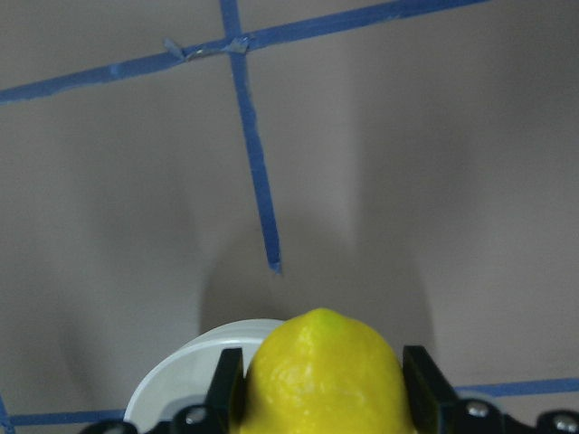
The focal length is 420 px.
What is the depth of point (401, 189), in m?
0.254
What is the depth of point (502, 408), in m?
0.275
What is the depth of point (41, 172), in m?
0.285
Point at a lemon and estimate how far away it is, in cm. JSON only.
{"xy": [324, 375], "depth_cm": 13.1}
